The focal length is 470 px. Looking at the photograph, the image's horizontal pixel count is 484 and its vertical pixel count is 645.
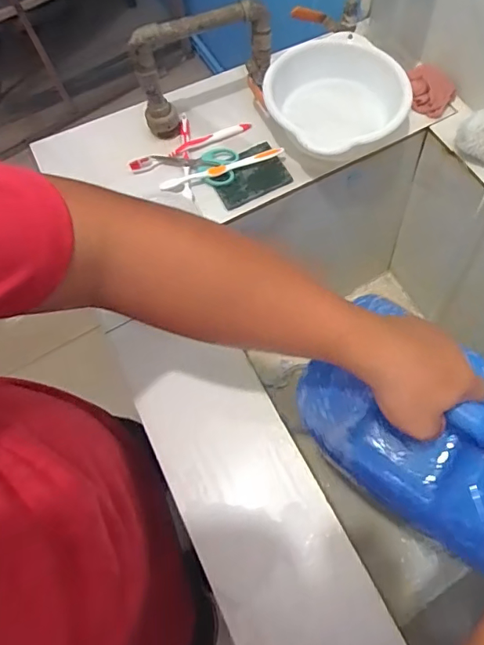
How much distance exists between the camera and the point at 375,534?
0.850 meters

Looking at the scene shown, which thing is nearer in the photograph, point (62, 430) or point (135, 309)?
point (135, 309)

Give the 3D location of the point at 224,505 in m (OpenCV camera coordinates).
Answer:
(-0.012, 0.174, 0.526)

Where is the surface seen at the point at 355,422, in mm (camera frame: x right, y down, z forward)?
(112, 91, 469)

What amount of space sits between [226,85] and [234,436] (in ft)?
1.749

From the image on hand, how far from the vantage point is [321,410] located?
1.583ft

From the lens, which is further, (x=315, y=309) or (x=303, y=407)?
(x=303, y=407)

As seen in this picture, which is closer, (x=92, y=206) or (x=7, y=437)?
(x=92, y=206)

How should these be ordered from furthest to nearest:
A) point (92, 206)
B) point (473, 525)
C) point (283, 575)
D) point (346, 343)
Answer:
point (283, 575), point (473, 525), point (346, 343), point (92, 206)

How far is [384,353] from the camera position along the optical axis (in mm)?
358

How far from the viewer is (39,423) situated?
16.73 inches

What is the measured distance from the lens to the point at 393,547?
2.741ft

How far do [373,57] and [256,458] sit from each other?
21.90 inches

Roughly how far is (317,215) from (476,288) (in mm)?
279

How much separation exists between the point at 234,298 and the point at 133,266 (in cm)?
7.2

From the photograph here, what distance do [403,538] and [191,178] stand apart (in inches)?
26.74

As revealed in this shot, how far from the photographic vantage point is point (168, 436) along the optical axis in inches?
21.50

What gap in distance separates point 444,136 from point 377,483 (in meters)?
0.496

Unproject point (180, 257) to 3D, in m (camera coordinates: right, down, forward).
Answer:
(-0.040, -0.048, 0.331)

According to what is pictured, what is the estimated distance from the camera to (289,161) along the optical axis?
649mm

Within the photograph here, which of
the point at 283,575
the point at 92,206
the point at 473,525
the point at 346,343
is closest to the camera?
the point at 92,206

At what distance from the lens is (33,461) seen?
396mm

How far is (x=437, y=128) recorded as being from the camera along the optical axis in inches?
25.72
